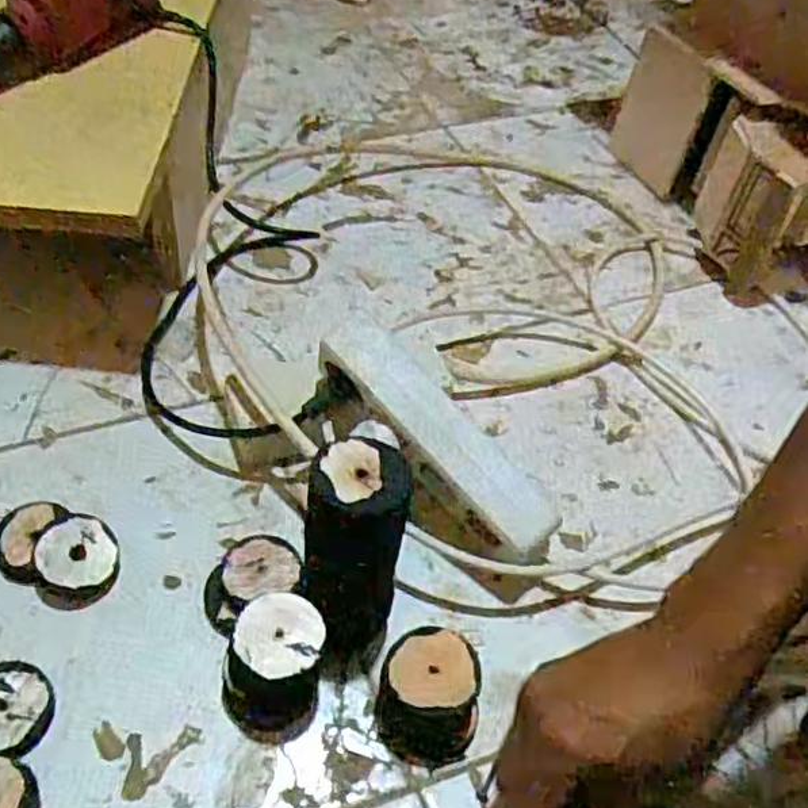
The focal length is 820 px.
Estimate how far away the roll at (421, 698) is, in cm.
45.4
